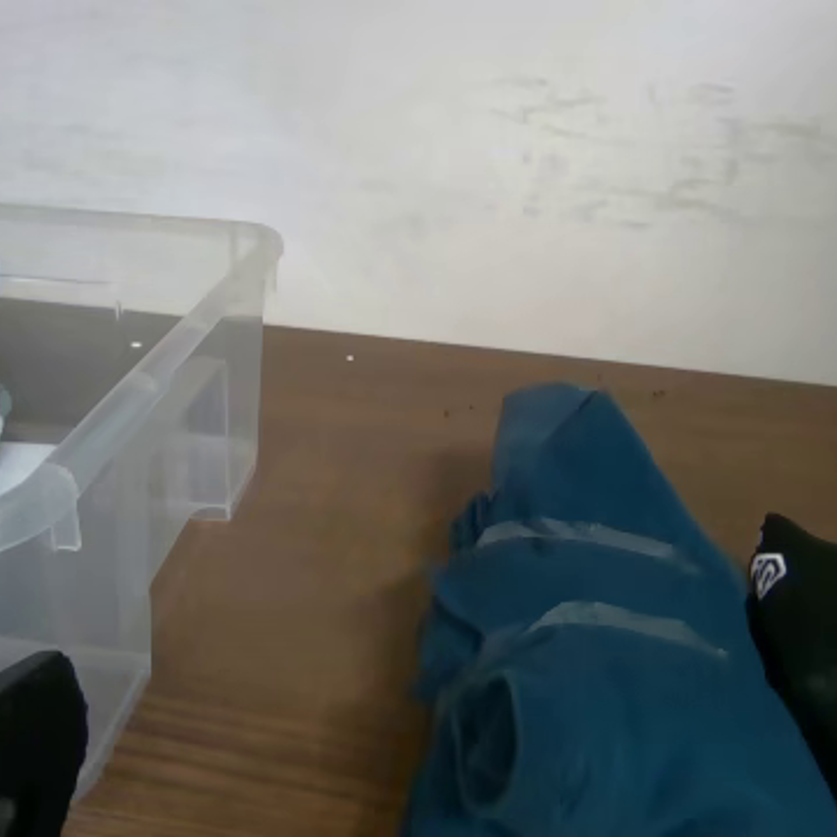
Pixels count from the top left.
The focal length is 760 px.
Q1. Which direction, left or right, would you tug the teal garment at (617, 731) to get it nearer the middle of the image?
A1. left

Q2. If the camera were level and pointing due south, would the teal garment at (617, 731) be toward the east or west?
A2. west

